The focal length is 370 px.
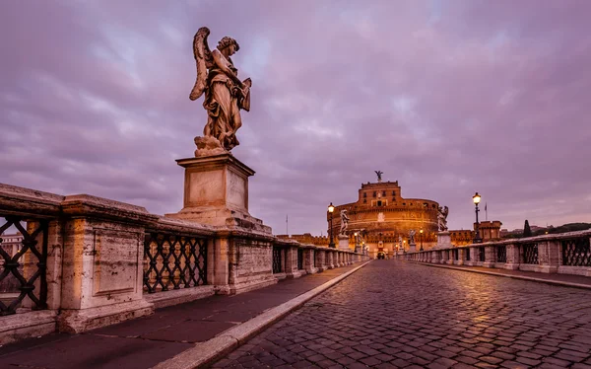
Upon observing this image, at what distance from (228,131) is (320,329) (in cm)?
516

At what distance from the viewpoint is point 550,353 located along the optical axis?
3.12 metres

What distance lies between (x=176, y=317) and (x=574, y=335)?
168 inches

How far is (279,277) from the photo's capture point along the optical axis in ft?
32.5

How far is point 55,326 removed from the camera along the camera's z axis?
3.48m

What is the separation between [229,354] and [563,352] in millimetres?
2855

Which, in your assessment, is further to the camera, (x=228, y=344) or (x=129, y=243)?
(x=129, y=243)

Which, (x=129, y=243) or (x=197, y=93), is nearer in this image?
(x=129, y=243)

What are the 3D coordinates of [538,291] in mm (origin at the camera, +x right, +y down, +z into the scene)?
(5038, 2218, 7598)

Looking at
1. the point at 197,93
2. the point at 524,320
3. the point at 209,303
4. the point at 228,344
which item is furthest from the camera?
the point at 197,93

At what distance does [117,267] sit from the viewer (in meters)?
4.02

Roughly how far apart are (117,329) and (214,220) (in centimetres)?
346

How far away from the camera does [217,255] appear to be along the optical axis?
21.6ft

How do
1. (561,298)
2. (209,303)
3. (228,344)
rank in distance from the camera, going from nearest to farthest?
(228,344) < (209,303) < (561,298)

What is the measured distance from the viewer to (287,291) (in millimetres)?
7121

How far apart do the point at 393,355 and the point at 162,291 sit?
11.5 feet

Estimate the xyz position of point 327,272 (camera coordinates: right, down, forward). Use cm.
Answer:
(130, 358, 1485)

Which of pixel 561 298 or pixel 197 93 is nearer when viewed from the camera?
pixel 561 298

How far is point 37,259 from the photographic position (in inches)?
143

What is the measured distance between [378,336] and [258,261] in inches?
174

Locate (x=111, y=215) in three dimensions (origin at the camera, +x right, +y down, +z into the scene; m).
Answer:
(-1.95, 0.33, 3.89)

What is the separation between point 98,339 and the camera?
320cm

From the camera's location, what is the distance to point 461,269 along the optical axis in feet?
54.3
